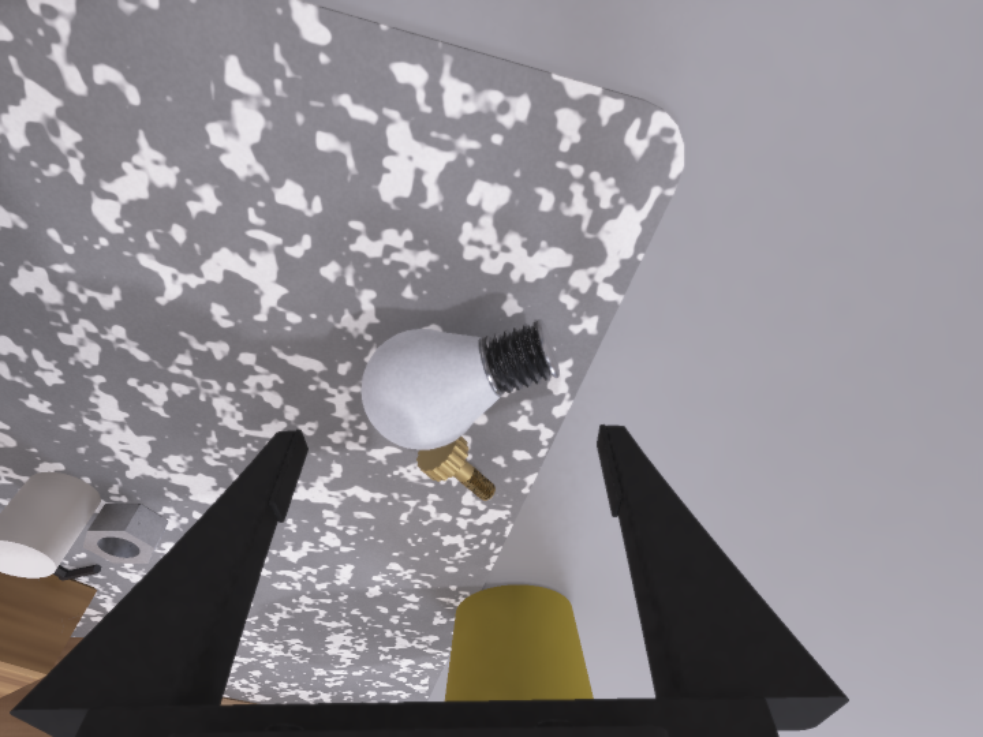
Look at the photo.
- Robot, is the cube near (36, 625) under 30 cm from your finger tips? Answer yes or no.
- yes
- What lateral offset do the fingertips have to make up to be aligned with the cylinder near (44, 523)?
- left: 11.7 cm
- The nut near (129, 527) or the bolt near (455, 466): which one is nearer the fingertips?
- the bolt
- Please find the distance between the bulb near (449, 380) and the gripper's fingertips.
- 2.1 cm
